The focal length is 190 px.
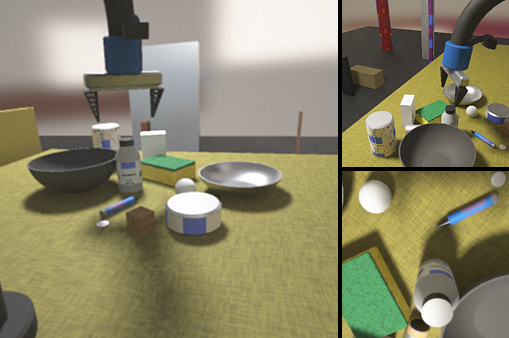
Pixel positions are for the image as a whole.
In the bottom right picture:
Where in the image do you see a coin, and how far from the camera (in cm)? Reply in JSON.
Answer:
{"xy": [498, 179], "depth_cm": 25.2}

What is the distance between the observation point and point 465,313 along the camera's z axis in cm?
29.2

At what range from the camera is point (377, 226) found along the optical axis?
0.272 m

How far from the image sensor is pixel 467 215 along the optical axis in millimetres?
253

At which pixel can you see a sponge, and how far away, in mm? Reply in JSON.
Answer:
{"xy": [366, 296], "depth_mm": 253}

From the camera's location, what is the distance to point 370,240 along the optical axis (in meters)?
0.277

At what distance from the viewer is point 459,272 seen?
11.23 inches

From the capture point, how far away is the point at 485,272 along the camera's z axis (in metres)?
0.284

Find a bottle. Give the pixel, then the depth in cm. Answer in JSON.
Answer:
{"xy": [436, 292], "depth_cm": 19.3}

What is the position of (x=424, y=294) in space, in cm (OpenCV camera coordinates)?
(-0.1, 4.1, 19.9)

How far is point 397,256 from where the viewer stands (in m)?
0.282

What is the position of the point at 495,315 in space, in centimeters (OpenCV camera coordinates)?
(10.7, 9.4, 29.6)

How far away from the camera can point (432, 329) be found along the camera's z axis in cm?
30.8

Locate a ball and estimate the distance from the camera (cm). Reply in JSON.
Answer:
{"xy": [375, 197], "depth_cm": 22.5}

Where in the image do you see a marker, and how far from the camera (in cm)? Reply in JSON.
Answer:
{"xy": [469, 210], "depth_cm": 25.1}
